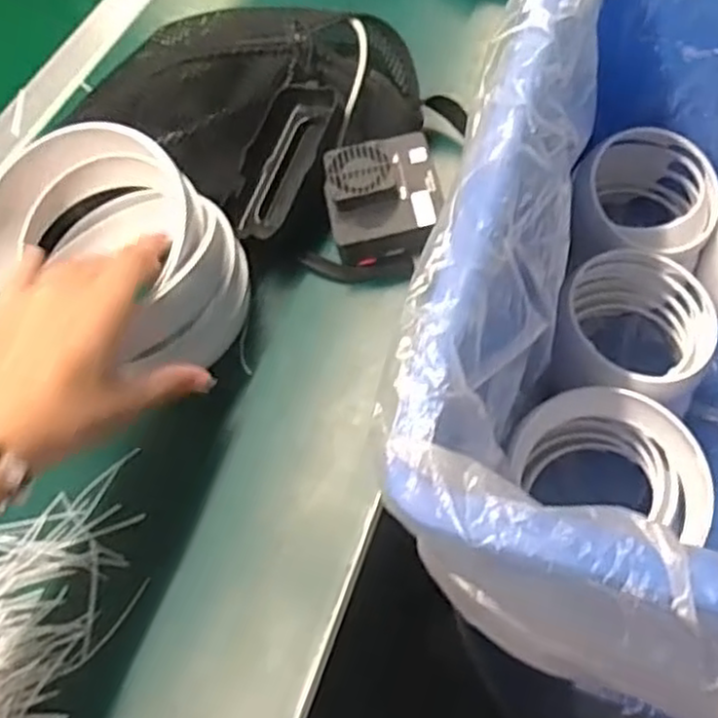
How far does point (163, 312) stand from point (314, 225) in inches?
4.98

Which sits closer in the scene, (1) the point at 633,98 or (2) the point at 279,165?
(2) the point at 279,165

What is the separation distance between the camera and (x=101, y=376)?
33.6cm

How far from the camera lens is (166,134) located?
0.463 metres

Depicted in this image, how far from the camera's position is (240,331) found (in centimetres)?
44.6

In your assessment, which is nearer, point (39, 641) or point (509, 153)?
point (509, 153)

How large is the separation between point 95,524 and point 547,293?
0.266 meters

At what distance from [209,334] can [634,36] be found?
37.5cm

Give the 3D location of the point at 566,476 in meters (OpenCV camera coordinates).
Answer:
(0.157, 0.087, 0.536)

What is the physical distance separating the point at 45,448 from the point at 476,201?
0.204 m

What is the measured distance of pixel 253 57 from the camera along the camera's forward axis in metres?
0.471

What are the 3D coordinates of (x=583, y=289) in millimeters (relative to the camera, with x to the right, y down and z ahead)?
(182, -56, 558)

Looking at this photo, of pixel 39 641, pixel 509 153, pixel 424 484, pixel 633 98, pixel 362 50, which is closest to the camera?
pixel 424 484

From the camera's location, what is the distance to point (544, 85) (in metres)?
0.341

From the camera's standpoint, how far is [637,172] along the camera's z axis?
1.978ft

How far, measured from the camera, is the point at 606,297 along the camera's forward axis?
0.560 m

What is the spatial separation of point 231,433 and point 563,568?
229mm

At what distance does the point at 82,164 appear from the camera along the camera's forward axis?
410mm

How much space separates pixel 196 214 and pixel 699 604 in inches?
11.67

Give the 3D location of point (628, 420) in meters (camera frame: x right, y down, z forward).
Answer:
(0.173, 0.039, 0.448)

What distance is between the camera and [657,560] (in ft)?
0.790

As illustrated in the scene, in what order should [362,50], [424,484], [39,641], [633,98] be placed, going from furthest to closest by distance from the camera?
[633,98], [362,50], [39,641], [424,484]
